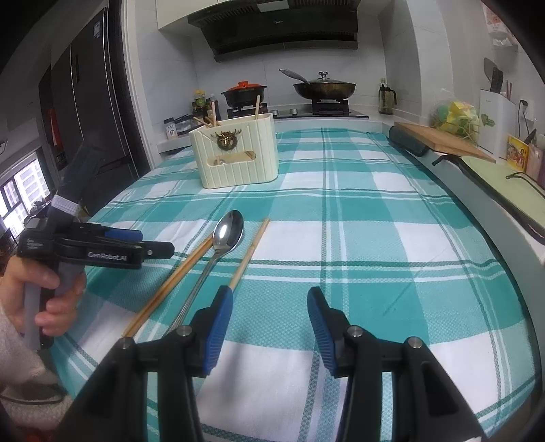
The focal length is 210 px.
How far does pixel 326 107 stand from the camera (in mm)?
844

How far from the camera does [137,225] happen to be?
0.338m

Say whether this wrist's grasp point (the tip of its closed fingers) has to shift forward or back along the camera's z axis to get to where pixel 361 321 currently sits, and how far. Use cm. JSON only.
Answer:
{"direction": "forward", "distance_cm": 2.2}

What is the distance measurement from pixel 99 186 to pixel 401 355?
1.594m

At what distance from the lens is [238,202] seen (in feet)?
1.123

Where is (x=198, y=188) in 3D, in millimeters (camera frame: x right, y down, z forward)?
(-152, -99, 425)

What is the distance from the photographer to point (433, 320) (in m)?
0.129

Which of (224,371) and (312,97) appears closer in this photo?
(224,371)

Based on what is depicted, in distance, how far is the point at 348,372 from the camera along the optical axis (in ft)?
0.205

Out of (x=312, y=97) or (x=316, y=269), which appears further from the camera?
(x=312, y=97)

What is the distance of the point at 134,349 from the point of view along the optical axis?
6.3 cm

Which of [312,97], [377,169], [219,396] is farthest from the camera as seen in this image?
[312,97]

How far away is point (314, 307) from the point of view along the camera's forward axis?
0.343ft

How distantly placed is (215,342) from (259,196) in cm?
29.3

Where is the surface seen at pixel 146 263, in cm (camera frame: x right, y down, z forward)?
(-16.5, 3.8, 24.8)

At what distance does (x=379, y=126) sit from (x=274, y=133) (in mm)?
528

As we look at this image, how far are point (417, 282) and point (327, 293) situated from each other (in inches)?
3.74

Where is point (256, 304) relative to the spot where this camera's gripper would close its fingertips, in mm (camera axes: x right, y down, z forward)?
(-12, 27, 53)

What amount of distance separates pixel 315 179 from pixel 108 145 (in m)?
1.159

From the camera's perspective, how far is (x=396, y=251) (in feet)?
0.671

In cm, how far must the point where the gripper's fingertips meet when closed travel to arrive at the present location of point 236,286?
8.1

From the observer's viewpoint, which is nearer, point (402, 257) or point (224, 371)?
point (224, 371)

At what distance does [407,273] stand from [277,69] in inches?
53.51

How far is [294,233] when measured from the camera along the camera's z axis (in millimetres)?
258

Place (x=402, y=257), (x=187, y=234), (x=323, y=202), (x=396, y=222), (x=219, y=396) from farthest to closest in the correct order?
(x=323, y=202) → (x=187, y=234) → (x=396, y=222) → (x=402, y=257) → (x=219, y=396)

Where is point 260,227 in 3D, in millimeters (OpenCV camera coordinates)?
(-11, -10, 274)

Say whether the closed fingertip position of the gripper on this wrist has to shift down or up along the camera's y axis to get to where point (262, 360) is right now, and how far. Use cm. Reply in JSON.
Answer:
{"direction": "down", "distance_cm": 5.8}
